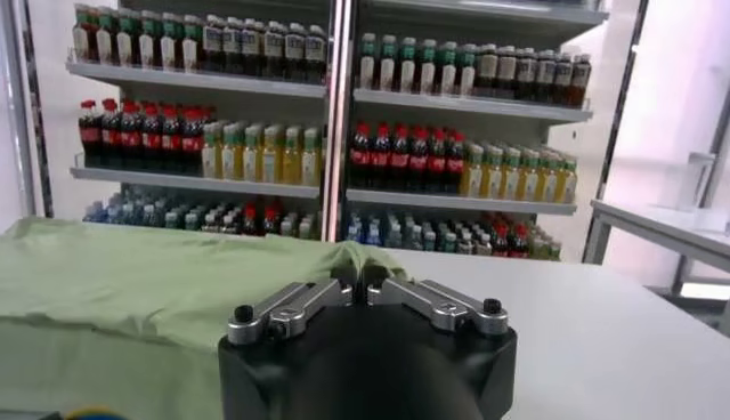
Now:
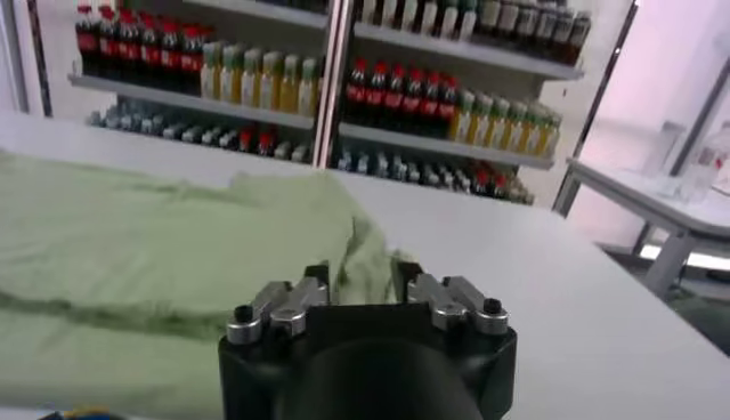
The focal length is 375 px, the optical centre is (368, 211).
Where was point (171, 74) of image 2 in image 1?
[173, 157]
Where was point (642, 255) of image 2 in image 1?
[685, 294]
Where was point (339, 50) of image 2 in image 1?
[340, 117]
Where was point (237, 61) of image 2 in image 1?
[239, 137]
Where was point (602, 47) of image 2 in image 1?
[608, 87]
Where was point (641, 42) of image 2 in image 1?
[639, 79]
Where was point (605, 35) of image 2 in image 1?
[608, 76]
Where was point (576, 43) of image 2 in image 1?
[579, 86]
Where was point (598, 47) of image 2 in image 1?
[603, 87]
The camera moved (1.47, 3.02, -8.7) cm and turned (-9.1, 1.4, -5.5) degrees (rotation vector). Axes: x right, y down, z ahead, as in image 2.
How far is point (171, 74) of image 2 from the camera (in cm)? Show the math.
In image 1: (173, 157)
Lens distortion: small
Without the rotation = (173, 157) rotated by (9.1, -1.4, 5.5) degrees = (162, 73)
Shift in x = 162 − 171 = -9 px, too small to triangulate
Depth ≈ 137.5 cm
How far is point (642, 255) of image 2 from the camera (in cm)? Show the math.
In image 1: (685, 294)
Lens distortion: small
Without the rotation = (685, 294) rotated by (9.1, -1.4, 5.5) degrees = (655, 260)
Shift in x = 655 − 642 = 13 px
Pixels from centre = 655 − 368 = 287 px
Depth = (focal length × move right − pixels from centre × move ahead) / shift = (375 × 1.47 − 287 × (-8.7)) / 13 = (551.25 − (-2496.9)) / 13 = 3048.15 / 13 = 234.5 cm
